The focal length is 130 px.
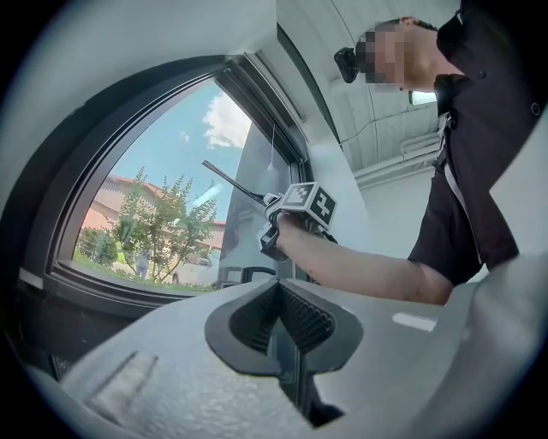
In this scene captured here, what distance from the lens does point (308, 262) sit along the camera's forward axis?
0.660ft

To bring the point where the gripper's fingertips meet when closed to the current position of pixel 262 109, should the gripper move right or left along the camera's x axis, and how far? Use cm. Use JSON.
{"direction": "left", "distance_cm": 7.1}

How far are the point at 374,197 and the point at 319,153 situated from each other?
1717 mm

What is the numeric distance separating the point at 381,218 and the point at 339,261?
220.1 centimetres

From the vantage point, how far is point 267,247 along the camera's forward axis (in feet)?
0.844

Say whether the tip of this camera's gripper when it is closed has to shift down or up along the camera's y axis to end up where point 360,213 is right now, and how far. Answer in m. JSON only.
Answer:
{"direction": "up", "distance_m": 0.071}

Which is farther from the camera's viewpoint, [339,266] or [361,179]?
[361,179]

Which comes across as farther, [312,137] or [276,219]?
[312,137]

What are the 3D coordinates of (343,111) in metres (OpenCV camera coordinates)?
(0.841, -1.305, 1.236)

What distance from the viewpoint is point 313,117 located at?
1.048 metres

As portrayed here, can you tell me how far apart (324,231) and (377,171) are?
86.94 inches

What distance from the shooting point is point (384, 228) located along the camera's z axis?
1645mm

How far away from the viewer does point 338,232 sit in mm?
573

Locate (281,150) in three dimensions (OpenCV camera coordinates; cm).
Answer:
(3.2, -40.4, 73.5)

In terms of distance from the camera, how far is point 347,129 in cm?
139.3

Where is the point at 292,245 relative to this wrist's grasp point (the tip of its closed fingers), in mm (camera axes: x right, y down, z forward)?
(21, -3, 113)

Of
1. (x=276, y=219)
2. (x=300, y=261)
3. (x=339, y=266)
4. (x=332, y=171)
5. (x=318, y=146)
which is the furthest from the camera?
(x=318, y=146)

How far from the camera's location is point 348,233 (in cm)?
54.2

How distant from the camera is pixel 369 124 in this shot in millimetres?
1320

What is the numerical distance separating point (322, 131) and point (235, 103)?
72.8cm

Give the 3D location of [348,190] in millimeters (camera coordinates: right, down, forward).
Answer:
(380, -136, 616)

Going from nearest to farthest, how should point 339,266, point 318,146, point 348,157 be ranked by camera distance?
point 339,266 < point 318,146 < point 348,157

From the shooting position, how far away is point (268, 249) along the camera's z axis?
259 mm

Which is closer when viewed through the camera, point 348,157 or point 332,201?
point 332,201

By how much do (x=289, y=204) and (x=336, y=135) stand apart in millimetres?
1696

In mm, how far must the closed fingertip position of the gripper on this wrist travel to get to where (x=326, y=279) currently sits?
110

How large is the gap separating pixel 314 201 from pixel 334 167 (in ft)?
2.137
